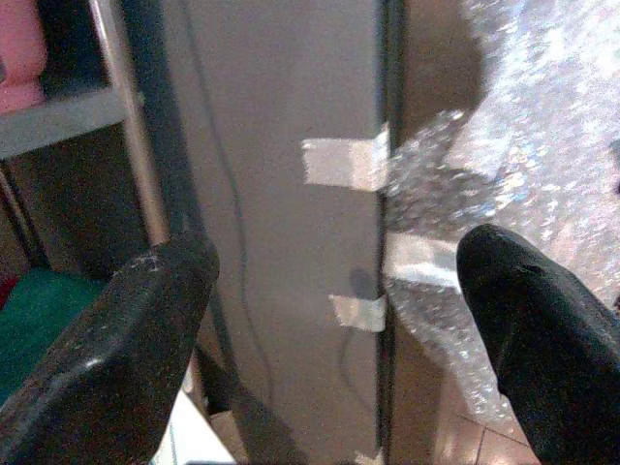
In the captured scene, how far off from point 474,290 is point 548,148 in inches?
6.63

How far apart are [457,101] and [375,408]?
33.6 centimetres

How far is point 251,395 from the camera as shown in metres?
0.569

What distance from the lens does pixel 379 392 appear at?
0.409 meters

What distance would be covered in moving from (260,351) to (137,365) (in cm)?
44.8

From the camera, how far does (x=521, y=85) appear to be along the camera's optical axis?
203mm

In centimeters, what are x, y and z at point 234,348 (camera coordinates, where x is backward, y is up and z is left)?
(-51.8, -15.1, 10.2)

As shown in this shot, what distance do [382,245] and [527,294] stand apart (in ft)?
0.761

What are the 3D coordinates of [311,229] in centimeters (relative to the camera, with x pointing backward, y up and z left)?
(-33.6, 0.4, 0.1)

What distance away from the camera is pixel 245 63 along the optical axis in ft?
0.943

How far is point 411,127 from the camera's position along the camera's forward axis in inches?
9.54

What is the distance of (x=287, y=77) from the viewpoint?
275 millimetres

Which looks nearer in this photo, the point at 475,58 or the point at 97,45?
the point at 475,58

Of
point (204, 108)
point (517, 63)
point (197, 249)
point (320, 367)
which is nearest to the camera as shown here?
point (197, 249)

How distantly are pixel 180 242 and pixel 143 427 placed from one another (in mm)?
37

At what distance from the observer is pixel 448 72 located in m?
0.213

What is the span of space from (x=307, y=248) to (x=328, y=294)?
0.050 meters

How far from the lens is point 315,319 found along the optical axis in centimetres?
39.6

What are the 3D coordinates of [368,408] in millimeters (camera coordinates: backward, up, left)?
(-431, -192, -62)

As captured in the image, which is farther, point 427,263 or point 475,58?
point 427,263

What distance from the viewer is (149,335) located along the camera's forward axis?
64mm

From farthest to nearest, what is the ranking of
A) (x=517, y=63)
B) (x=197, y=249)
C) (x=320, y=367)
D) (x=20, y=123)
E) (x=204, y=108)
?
1. (x=320, y=367)
2. (x=204, y=108)
3. (x=20, y=123)
4. (x=517, y=63)
5. (x=197, y=249)

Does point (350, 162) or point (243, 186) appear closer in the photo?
point (350, 162)
